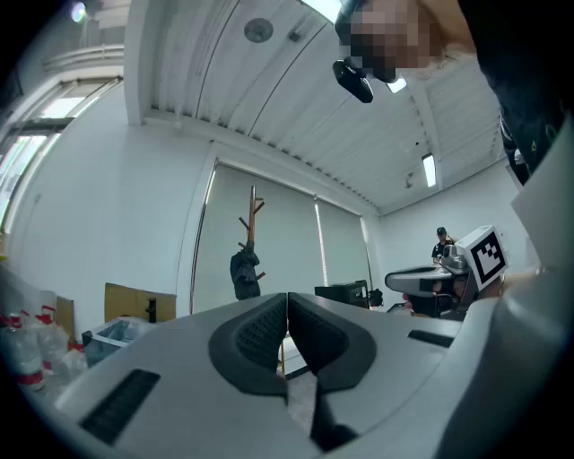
- Between the slatted ceiling at (x=297, y=108) and the spot at pixel (x=364, y=201), which is further from where the shot was taken?
- the spot at pixel (x=364, y=201)
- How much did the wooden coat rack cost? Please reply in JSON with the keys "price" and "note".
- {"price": null, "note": "The photo doesn't show what the coat rack cost, so I can't tell."}
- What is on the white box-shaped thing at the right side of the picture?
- A black-and-white square marker
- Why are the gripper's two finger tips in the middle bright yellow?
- The gripper's finger tips aren't yellow; they are black.
